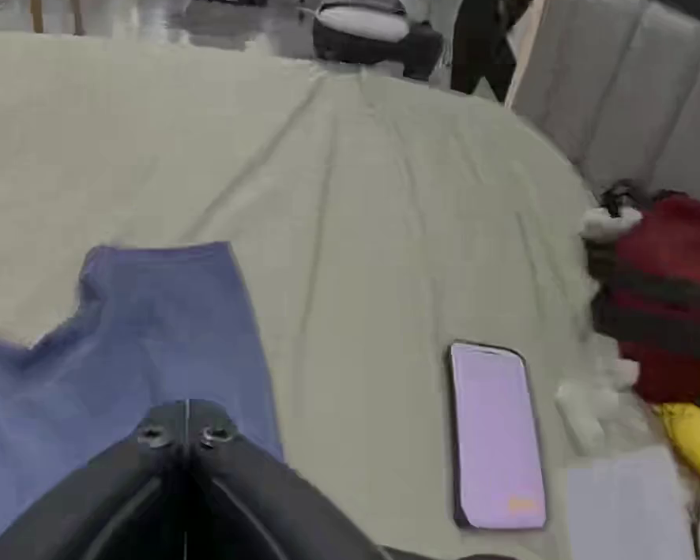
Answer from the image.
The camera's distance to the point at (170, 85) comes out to 64.9 centimetres.
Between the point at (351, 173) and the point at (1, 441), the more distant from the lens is the point at (351, 173).
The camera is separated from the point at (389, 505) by 28.4 centimetres.
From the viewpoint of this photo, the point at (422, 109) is 82.6 centimetres away.
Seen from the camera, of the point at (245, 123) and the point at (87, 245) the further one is the point at (245, 123).
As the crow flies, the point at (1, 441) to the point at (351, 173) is 48.3 centimetres.
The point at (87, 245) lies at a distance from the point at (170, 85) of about 42.2 centimetres.
